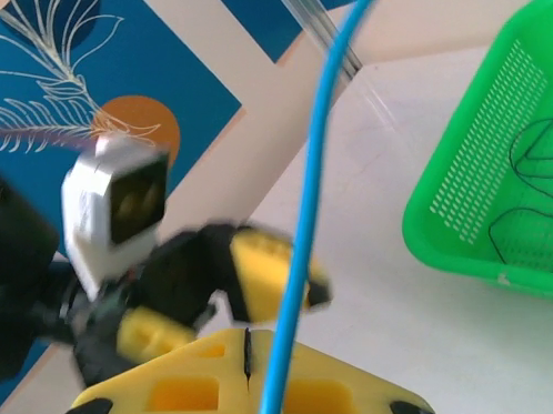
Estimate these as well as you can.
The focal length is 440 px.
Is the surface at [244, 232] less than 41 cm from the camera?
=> Yes.
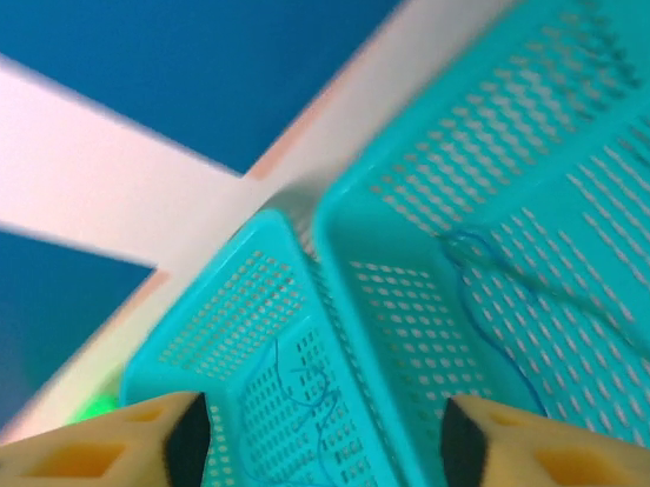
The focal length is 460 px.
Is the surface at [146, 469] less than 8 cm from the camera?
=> Yes.
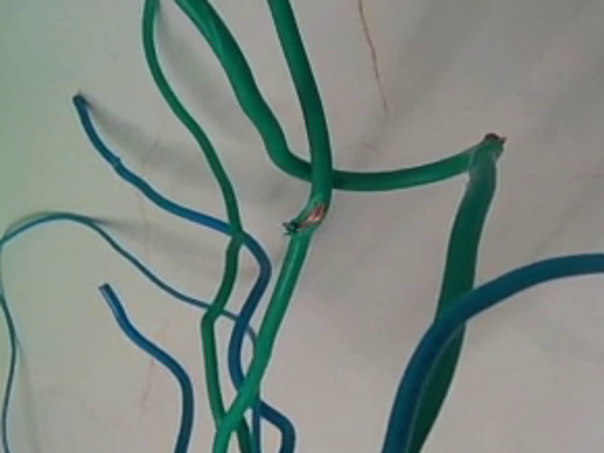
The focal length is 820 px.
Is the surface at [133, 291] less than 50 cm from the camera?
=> Yes.
